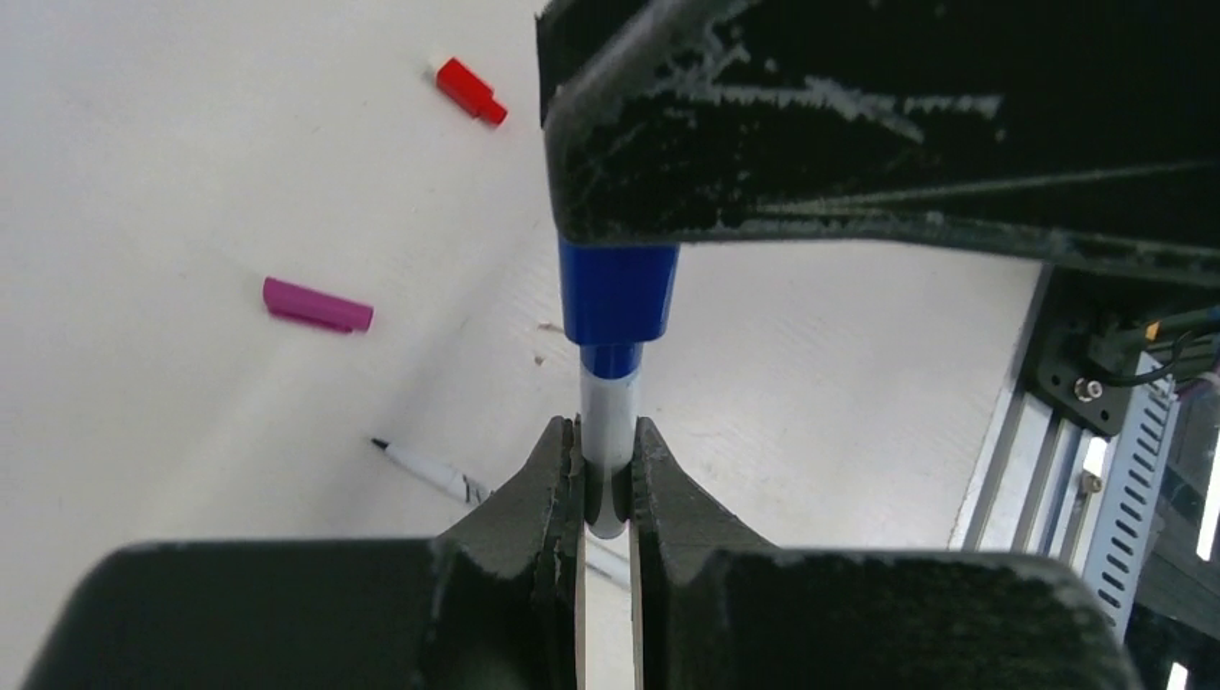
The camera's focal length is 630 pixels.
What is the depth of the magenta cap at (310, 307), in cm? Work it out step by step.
True size ≈ 4.2 cm
Edges: (262, 293), (368, 324)
Size in pixels = √((368 − 262)² + (324 − 293)²) = 110 px
Distance = focal length × true size / size in pixels = 630 × 4.2 / 110 = 24.1 cm
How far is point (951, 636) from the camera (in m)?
0.031
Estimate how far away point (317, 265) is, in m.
0.261
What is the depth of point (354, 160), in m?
0.272
